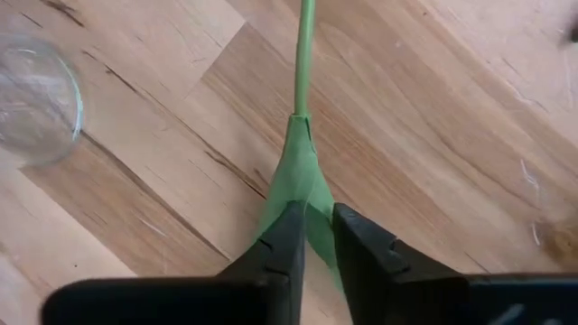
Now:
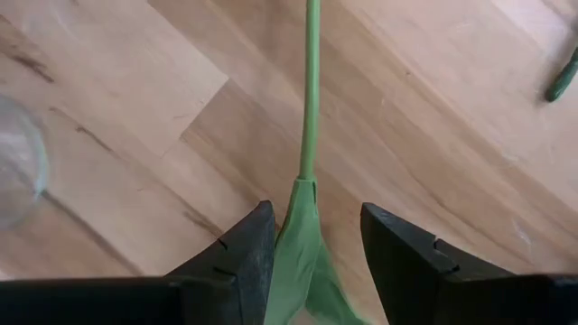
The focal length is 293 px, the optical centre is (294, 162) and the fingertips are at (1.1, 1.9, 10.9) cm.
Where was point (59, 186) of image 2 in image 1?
[93, 125]
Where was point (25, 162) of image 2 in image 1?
[65, 106]
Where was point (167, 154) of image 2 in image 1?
[189, 96]
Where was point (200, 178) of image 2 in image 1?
[218, 119]
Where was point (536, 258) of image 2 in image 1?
[544, 204]
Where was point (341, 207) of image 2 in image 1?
[351, 148]
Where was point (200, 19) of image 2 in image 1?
out of view
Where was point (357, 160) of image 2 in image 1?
[368, 102]
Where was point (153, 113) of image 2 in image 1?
[174, 56]
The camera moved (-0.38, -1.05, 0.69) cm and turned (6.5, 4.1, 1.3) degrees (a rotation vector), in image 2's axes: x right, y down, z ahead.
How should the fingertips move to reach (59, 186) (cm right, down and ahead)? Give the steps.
Match in image 1: (93, 125)
Lens distortion: small
With the camera's turn undone = (93, 125) rotated by (-6.5, -4.1, -1.3) degrees = (62, 162)
Shift in y = 162 - 186 = -24 px
Pixels from centre = 162 - 162 = 0 px
Depth = (focal length * move down - pixels from centre * move ahead) / shift = (293 * (-1.05) - 0 * 0.69) / (-24) = (-307.65 - 0) / (-24) = -307.65 / (-24) = 12.8 cm
Right of the camera: about -10.5 cm
Down from the camera: about 1.1 cm
From the fingertips = (right, down, depth) - fingertips = (-10.5, 1.1, 12.8) - (1.1, 1.9, 10.9) = (-11.6, -0.8, 1.9) cm
Between the fingers? no
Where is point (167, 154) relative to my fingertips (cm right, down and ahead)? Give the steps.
Match in image 1: (189, 96)
Lens distortion: small
With the camera's turn undone = (189, 96) rotated by (-6.5, -4.1, -1.3) degrees = (166, 131)
Shift in y = 131 - 154 = -23 px
Pixels from centre = 131 - 162 = -31 px
Depth = (focal length * move down - pixels from centre * move ahead) / shift = (293 * (-1.05) - (-31) * 0.69) / (-23) = (-307.65 - (-21.39)) / (-23) = -286.26 / (-23) = 12.4 cm
Right of the camera = (x - centre x) * depth / focal length = (167 - 294) * 12.4 / 293 = -5.4 cm
Down from the camera = (y - centre y) * depth / focal length = (154 - 162) * 12.4 / 293 = -0.3 cm
From the fingertips = (right, down, depth) - fingertips = (-5.4, -0.3, 12.4) - (1.1, 1.9, 10.9) = (-6.5, -2.2, 1.5) cm
Between the fingers? no
